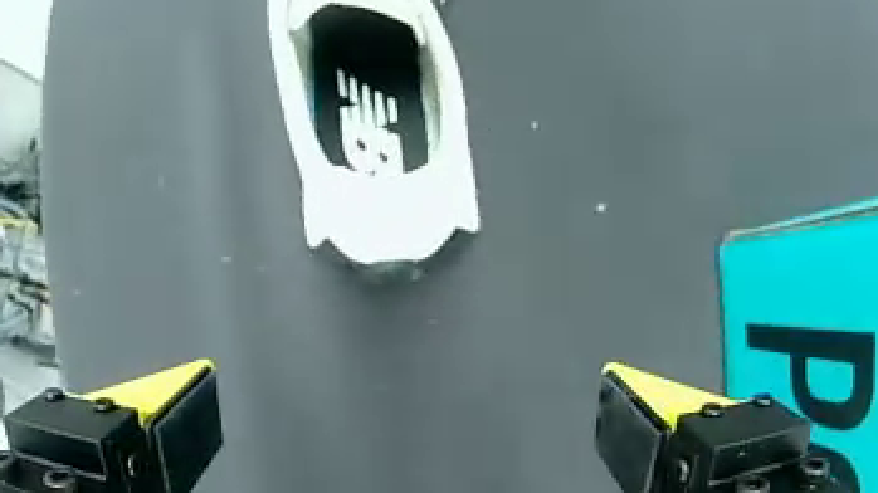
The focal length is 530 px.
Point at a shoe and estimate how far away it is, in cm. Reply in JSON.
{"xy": [366, 64], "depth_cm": 26.5}
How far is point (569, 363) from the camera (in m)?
0.277
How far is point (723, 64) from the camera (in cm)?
30.7
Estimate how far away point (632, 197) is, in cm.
29.3
